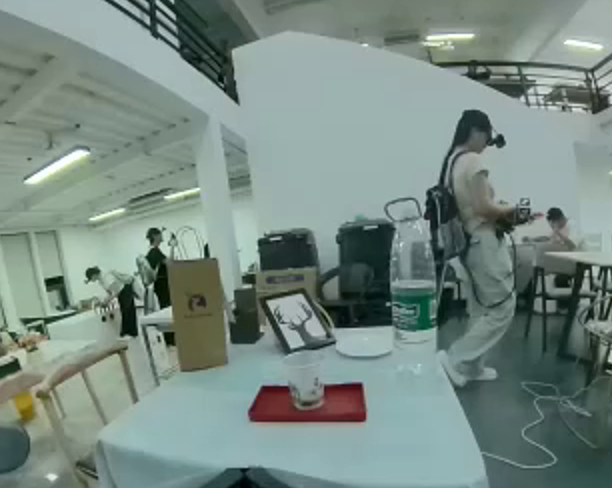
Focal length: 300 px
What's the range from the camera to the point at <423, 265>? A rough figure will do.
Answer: 0.6m
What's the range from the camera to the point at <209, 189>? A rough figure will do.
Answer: 3.0m
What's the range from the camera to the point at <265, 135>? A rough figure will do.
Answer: 3.7m
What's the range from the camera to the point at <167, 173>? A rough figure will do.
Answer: 4.7m
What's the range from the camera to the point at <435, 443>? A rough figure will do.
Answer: 0.3m
